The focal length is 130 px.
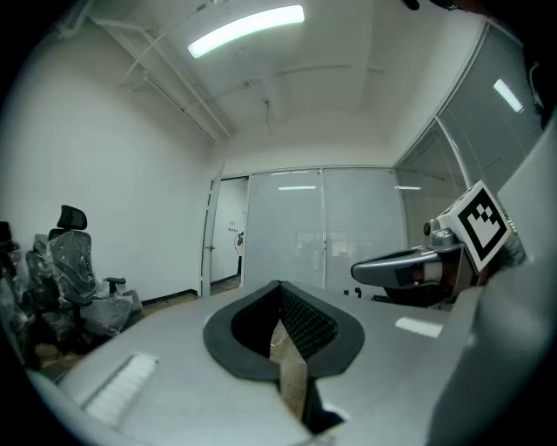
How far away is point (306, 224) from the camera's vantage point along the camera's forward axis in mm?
1787

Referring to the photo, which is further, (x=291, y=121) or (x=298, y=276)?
(x=291, y=121)

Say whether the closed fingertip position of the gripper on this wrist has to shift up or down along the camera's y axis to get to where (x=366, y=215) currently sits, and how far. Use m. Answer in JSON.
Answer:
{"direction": "up", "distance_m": 0.137}

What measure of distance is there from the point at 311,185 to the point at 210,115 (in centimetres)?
232.4

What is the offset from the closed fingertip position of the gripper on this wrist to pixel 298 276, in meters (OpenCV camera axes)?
(0.244, 0.695, 1.592)

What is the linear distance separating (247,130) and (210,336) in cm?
310.0

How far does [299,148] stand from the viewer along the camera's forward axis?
2.003 metres

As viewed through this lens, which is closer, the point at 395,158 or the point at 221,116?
the point at 395,158

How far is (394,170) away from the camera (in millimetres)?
1569

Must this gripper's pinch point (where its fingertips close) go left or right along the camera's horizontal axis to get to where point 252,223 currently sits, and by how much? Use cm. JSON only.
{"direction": "left", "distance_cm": 41.7}

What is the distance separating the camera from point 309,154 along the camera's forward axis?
1942mm

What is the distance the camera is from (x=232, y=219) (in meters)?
2.107

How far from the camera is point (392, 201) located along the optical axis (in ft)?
5.041

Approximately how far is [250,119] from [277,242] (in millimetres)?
2447

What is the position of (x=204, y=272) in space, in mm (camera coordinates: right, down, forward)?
(-1319, 885, 2033)

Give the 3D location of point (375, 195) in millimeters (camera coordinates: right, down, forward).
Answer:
(1364, -372, 1610)

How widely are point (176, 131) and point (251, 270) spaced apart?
263.7cm

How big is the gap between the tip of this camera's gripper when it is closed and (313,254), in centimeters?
169.8

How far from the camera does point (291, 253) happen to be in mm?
1774

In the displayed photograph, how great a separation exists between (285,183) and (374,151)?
61.14 inches

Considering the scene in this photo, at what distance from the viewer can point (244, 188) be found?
2154 millimetres

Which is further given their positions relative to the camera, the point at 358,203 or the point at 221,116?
the point at 221,116

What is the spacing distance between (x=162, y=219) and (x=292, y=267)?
2.051 metres

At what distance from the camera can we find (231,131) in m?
2.421

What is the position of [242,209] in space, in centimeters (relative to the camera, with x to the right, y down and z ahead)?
(-60.8, -20.0, 209.6)
